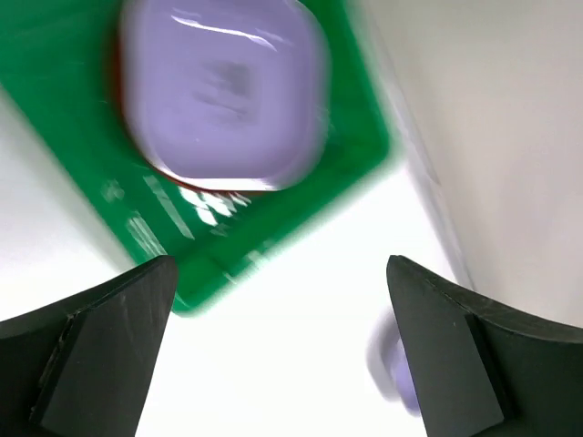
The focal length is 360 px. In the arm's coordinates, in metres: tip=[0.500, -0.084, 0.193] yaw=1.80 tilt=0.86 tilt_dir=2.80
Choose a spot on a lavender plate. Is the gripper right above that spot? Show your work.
Lavender plate: at (223, 91)
Where the gripper would land: (173, 208)
Offset right in the picture ≈ 0.044 m
Offset up in the picture ≈ 0.096 m
Picture right, in the arm's axes = (cos(yaw), sin(yaw)) = (cos(1.80), sin(1.80)) = (-0.227, 0.974)
Picture up, in the arm's axes = (-sin(yaw), cos(yaw)) = (-0.974, -0.227)
Move = offset right · picture right + offset up · picture up = 0.044 · (-0.227, 0.974) + 0.096 · (-0.974, -0.227) = (-0.103, 0.021) m
Goal = tip + move = (0.500, -0.084) + (-0.103, 0.021) = (0.397, -0.063) m
Length of the move = √((-0.103)² + 0.021²) = 0.105 m
Lined up (within 0.02 m)? 0.105 ≥ 0.02, so no
